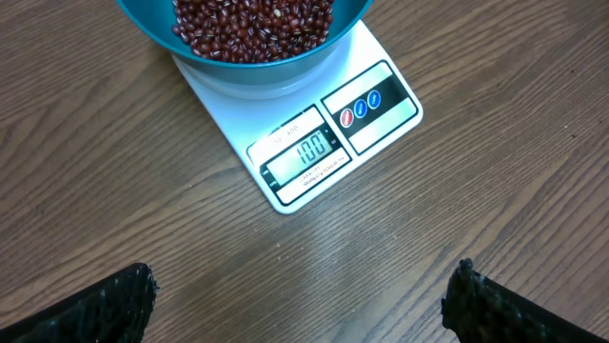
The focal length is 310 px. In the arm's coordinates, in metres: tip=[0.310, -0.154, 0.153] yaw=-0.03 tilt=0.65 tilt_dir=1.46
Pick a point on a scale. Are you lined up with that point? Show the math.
Scale: at (307, 125)
Spot straight below the gripper: (292, 250)
Offset right in the image ≈ 0.010 m
Offset up in the image ≈ 0.099 m
Image right, in the arm's axes = (cos(yaw), sin(yaw)) = (cos(-0.03), sin(-0.03)) = (1.000, -0.030)
Image up, in the arm's axes = (-sin(yaw), cos(yaw)) = (0.030, 1.000)
Move = offset right × image right + offset up × image up = 0.010 × (1.000, -0.030) + 0.099 × (0.030, 1.000) = (0.013, 0.099) m
Goal = tip + move = (0.310, -0.154) + (0.013, 0.099) = (0.323, -0.055) m
Length of the move = √(0.013² + 0.099²) = 0.100 m
Lined up (within 0.02 m)? 0.100 ≥ 0.02, so no
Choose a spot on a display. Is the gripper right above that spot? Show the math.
Display: at (295, 161)
Spot straight below the gripper: (292, 250)
Offset right in the image ≈ 0.001 m
Offset up in the image ≈ 0.070 m
Image right, in the arm's axes = (cos(yaw), sin(yaw)) = (cos(-0.03), sin(-0.03)) = (1.000, -0.030)
Image up, in the arm's axes = (-sin(yaw), cos(yaw)) = (0.030, 1.000)
Move = offset right × image right + offset up × image up = 0.001 × (1.000, -0.030) + 0.070 × (0.030, 1.000) = (0.003, 0.070) m
Goal = tip + move = (0.310, -0.154) + (0.003, 0.070) = (0.313, -0.084) m
Length of the move = √(0.003² + 0.070²) = 0.070 m
Lined up (within 0.02 m)? 0.070 ≥ 0.02, so no
